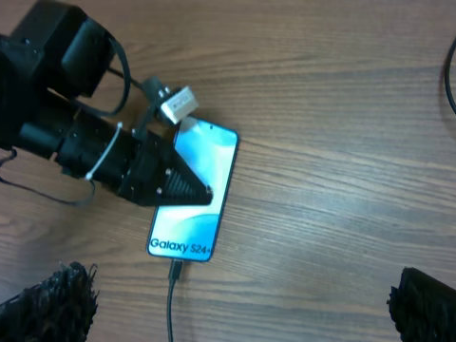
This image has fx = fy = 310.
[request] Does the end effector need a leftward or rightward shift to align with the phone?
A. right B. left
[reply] B.
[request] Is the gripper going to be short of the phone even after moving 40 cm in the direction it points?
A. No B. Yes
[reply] A.
